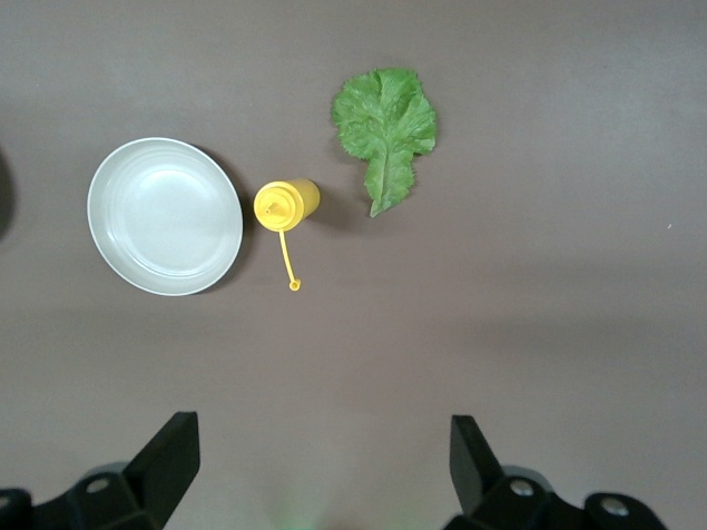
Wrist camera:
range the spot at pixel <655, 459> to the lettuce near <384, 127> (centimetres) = 58.3
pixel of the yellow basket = no yellow basket visible
